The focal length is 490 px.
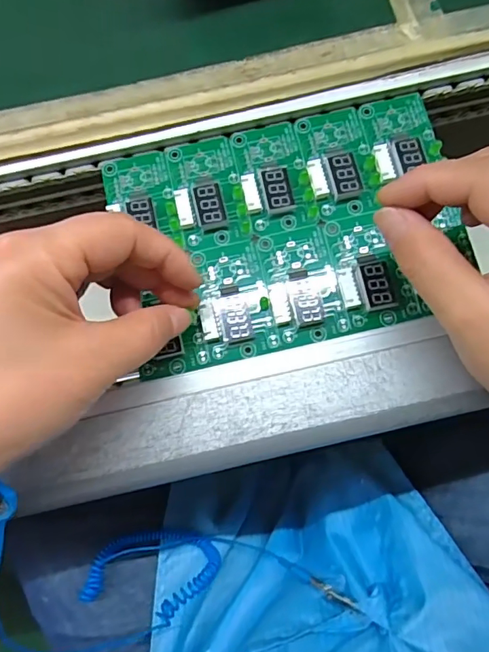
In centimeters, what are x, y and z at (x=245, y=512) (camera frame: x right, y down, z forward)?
(0.1, 16.9, 44.2)

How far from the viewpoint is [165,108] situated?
0.264 meters

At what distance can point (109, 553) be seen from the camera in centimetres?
39.0

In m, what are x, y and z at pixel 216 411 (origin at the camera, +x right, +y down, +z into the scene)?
(-0.013, 0.041, 0.231)

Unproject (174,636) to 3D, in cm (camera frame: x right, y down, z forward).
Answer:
(-5.2, 23.1, 36.3)

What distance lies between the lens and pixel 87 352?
0.588ft

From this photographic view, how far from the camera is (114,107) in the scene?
26.2cm

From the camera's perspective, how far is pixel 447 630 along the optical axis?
1.037ft

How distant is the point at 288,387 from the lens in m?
0.232

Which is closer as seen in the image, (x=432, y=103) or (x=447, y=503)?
(x=432, y=103)

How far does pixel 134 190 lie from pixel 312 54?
0.122 m

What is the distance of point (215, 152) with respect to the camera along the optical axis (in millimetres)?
270

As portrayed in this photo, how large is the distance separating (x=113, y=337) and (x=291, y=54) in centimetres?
18.6

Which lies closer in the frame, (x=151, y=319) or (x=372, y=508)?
(x=151, y=319)

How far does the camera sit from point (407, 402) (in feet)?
0.753

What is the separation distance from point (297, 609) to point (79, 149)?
1.123 feet

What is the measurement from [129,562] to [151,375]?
22.9 centimetres

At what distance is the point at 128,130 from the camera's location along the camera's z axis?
26.6 centimetres

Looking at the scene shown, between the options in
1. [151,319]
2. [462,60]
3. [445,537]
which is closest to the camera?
[151,319]

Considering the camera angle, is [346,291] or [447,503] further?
[447,503]

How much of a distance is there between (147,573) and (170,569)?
0.79 inches

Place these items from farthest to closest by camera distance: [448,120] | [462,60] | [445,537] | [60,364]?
1. [445,537]
2. [448,120]
3. [462,60]
4. [60,364]

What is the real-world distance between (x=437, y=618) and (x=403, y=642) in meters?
0.029
